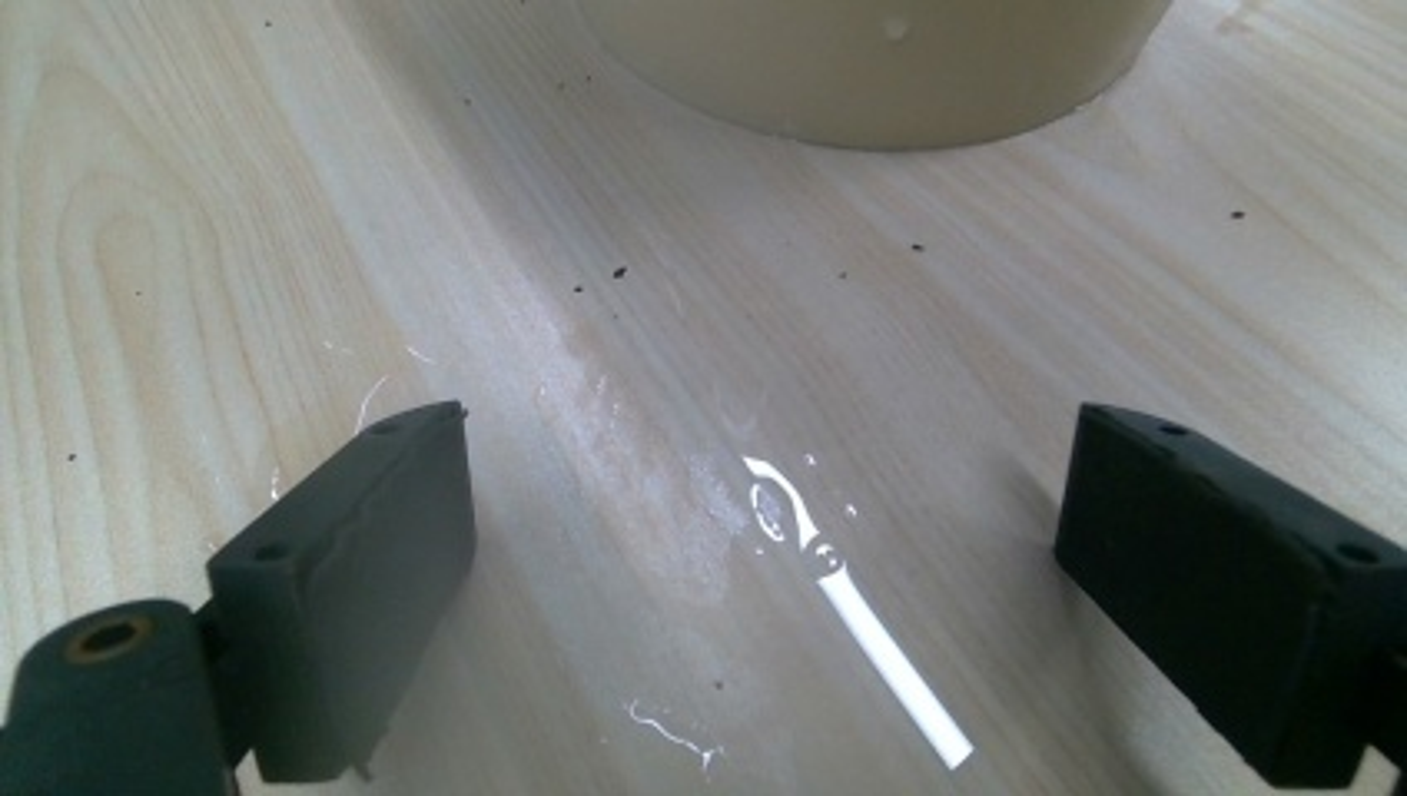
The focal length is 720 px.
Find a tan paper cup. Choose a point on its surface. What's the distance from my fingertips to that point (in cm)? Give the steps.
Where the fingertips would meet: pixel (759, 438), depth ≈ 11.2 cm
Tan paper cup: pixel (847, 74), depth ≈ 12.4 cm
Ahead = object depth - fingertip depth = 12.4 - 11.2 = 1.2 cm
Right of the fingertips ≈ 1.6 cm
Down from the fingertips ≈ -6.2 cm
Straight-line distance = √(ahead² + right² + down²) = √(1.2² + 1.6² + (-6.2)²) = 6.5 cm
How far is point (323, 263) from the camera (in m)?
0.126
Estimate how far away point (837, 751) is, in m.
0.089
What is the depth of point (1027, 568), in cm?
9.9
